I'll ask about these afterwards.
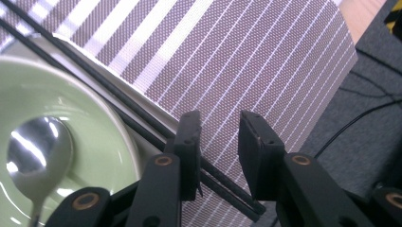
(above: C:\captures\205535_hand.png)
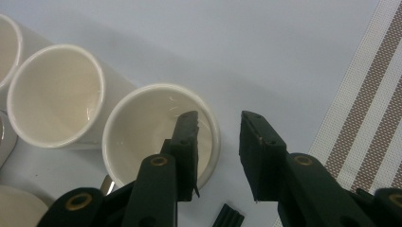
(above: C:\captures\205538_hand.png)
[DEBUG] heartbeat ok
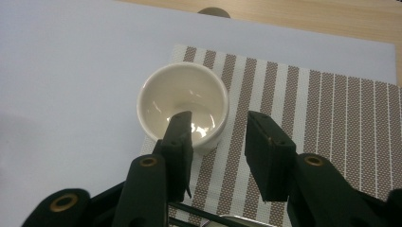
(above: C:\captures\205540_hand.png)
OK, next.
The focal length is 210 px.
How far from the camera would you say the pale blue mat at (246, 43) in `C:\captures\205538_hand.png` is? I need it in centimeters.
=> About 18.1 centimetres.
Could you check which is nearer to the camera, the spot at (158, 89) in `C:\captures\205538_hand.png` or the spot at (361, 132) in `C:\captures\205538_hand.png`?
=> The spot at (158, 89) in `C:\captures\205538_hand.png` is nearer.
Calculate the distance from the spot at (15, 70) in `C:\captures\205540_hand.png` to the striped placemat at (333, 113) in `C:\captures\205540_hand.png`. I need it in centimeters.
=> 34.9 centimetres or so.
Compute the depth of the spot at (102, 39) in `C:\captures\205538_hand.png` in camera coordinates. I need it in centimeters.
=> It's 20.1 centimetres away.
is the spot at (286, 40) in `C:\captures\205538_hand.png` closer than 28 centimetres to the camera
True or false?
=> true
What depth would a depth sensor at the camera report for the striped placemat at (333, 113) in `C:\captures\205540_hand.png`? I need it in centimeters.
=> It's about 20.2 centimetres away.
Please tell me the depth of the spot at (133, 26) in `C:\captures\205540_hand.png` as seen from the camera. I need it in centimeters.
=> 24.6 centimetres from the camera.
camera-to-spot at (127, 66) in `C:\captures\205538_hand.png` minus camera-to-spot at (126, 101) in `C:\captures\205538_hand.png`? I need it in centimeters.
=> by 8.0 centimetres
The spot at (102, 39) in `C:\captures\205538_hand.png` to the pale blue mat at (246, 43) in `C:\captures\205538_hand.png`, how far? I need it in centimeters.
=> Roughly 13.8 centimetres.
